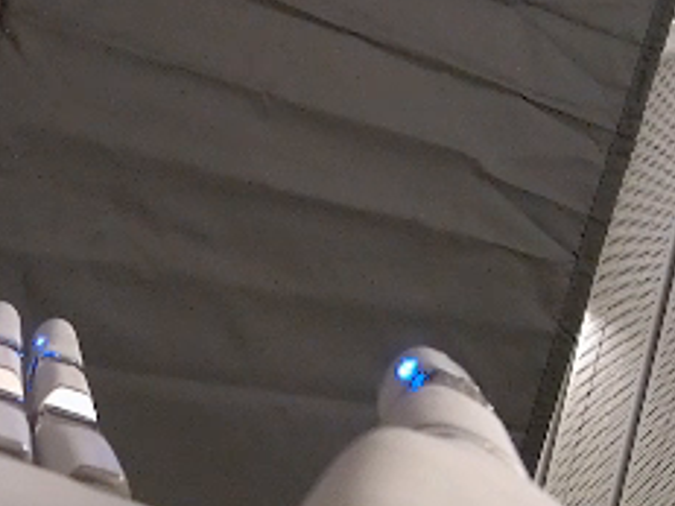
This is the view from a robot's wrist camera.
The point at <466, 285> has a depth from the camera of 85.4cm.
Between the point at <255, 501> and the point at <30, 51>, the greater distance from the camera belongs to the point at <255, 501>.
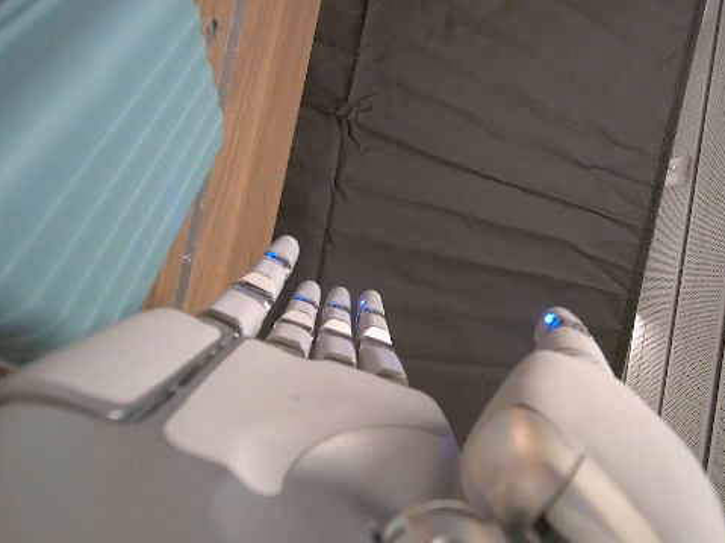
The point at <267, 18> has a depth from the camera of 32.6cm.
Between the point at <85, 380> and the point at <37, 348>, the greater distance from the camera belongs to the point at <37, 348>.
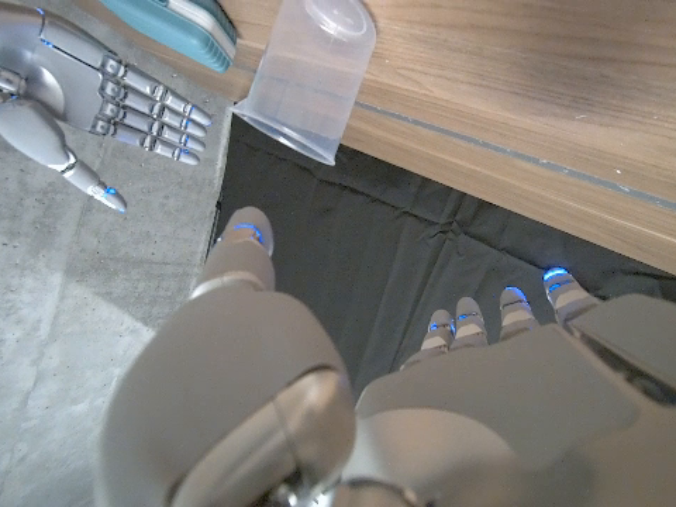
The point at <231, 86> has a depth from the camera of 69.1cm.
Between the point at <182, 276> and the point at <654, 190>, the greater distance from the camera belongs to the point at <182, 276>.
